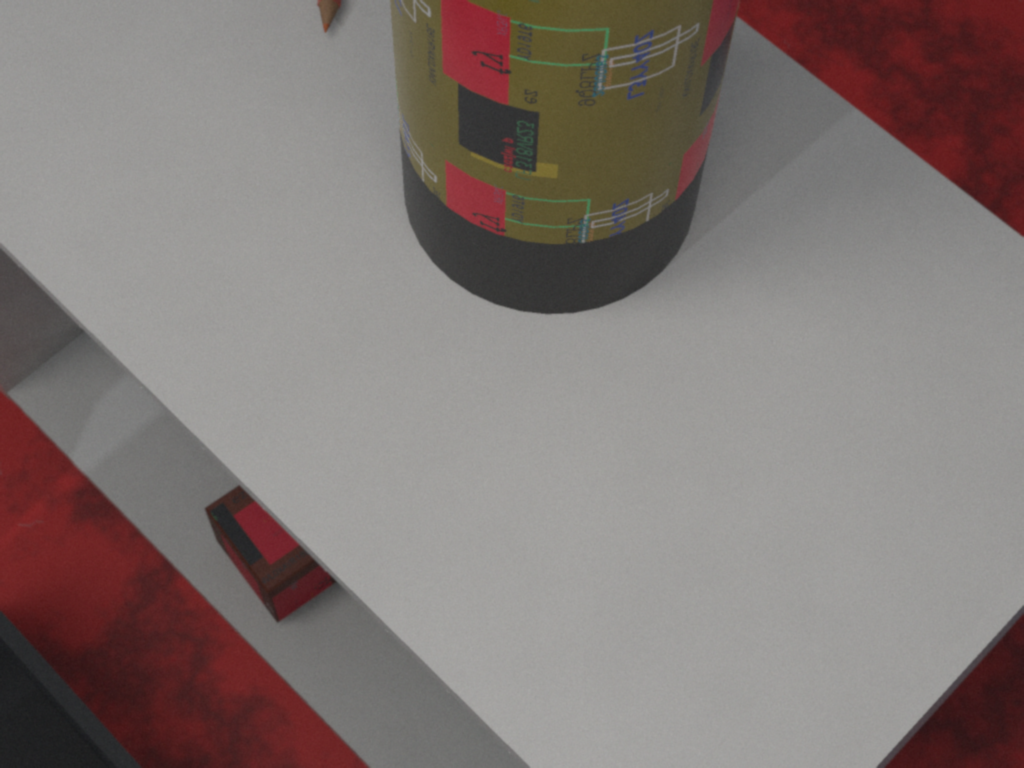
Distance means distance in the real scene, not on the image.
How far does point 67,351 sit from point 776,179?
0.356 metres

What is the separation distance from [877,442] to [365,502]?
5.67 inches

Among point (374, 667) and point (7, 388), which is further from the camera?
point (7, 388)

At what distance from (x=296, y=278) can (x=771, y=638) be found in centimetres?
17.1

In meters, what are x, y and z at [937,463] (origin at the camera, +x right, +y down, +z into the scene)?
(0.119, 0.022, 0.487)

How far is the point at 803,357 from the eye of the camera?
50.1 centimetres

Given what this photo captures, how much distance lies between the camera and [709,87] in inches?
17.28

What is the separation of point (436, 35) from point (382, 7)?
150 mm

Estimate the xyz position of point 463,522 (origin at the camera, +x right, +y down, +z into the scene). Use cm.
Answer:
(-1.3, 3.8, 47.7)

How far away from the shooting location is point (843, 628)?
46.6 centimetres

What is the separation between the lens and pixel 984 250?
51.8 centimetres

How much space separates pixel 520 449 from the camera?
48.7 cm

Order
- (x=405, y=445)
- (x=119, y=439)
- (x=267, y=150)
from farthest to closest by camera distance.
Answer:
(x=119, y=439) > (x=267, y=150) > (x=405, y=445)

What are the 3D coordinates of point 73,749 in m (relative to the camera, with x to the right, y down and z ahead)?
(-0.171, 0.142, 0.679)

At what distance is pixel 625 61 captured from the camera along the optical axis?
40.0 centimetres

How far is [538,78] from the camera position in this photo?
0.404 metres

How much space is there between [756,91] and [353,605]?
280mm

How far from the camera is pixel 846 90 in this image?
0.827m

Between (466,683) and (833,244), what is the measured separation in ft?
0.564

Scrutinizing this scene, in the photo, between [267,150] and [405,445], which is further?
[267,150]

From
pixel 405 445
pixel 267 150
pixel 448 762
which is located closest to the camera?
pixel 405 445

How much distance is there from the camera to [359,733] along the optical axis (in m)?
0.681
